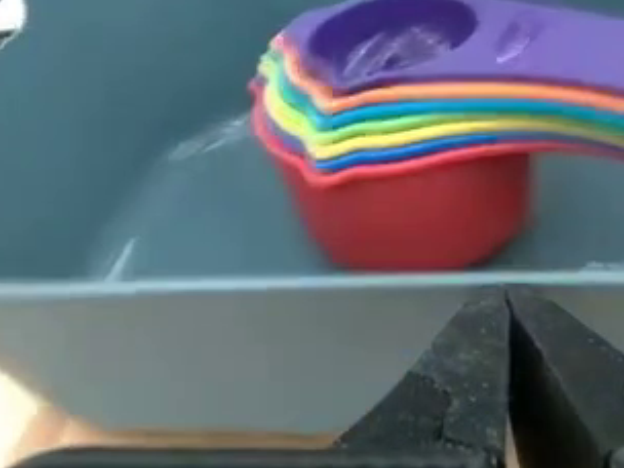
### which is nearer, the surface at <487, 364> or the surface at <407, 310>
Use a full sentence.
When the surface at <487, 364> and the surface at <407, 310> are compared by distance to the camera, the closer is the surface at <487, 364>.

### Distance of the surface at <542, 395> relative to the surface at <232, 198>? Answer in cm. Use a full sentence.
The 3D distance between the surface at <232, 198> and the surface at <542, 395> comes to 19 cm.

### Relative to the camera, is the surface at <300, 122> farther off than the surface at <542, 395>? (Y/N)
Y

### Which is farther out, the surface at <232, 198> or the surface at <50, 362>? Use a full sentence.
Of the two, the surface at <232, 198> and the surface at <50, 362>, the farther is the surface at <232, 198>.

